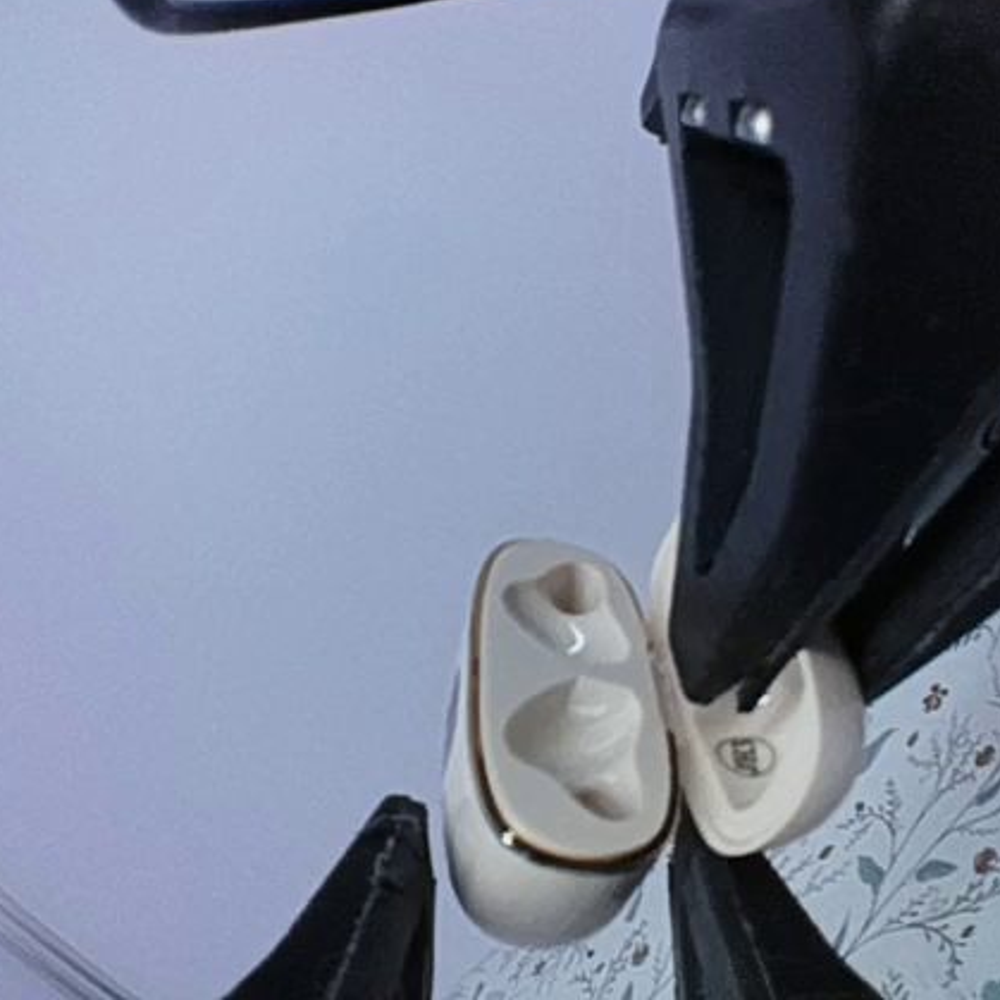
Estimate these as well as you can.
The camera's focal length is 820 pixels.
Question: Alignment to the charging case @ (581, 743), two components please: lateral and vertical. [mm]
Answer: Right by 3 mm, up by 18 mm

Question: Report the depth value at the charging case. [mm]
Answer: ~85 mm

